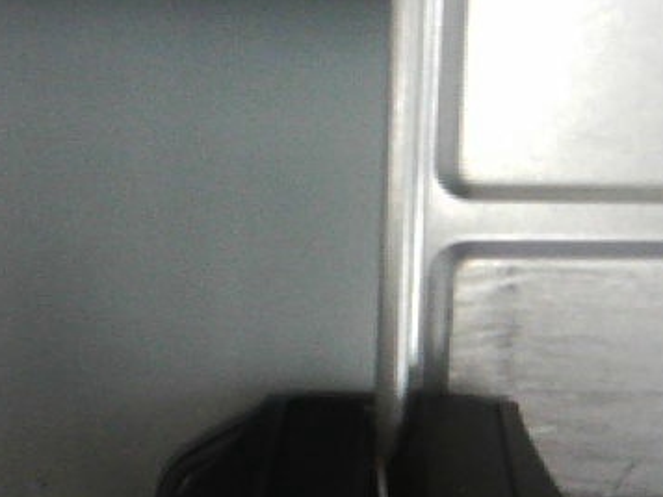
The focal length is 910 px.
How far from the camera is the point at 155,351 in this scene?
94.8 centimetres

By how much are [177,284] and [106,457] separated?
197 millimetres

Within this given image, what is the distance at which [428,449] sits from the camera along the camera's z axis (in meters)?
0.099

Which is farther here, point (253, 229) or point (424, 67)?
point (253, 229)

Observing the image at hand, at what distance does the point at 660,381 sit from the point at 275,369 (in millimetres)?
840

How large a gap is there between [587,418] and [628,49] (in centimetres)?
5.2

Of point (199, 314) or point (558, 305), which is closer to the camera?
point (558, 305)

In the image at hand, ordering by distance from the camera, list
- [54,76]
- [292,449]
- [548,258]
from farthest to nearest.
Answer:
[54,76] > [548,258] > [292,449]

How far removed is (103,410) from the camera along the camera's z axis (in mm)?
957

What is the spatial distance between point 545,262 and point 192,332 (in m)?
0.844

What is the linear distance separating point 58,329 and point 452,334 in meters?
0.872

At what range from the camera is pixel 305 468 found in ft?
0.313

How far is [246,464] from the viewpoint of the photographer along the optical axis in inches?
3.72

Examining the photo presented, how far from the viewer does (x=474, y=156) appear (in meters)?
0.121

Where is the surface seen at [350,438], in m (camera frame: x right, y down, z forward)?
(0.002, 0.021, 0.103)

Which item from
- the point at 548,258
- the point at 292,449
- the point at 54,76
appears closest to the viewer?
the point at 292,449

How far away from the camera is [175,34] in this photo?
91.3 centimetres

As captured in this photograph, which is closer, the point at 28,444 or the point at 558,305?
the point at 558,305

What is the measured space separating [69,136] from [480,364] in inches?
33.71

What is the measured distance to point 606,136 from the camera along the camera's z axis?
0.121 meters

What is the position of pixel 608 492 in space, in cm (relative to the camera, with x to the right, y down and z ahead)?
(4.1, 3.6, 13.3)

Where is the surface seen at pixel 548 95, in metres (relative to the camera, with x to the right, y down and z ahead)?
(0.028, -0.020, 0.120)

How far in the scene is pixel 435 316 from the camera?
0.124 m
